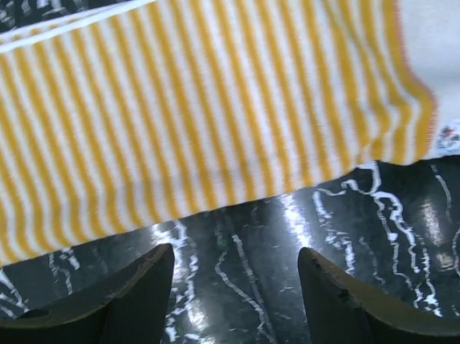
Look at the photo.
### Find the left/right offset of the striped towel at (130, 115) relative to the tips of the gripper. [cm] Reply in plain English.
Measured sideways from the fingers, the position of the striped towel at (130, 115) is 8.7 centimeters left.

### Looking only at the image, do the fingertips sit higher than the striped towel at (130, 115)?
No.

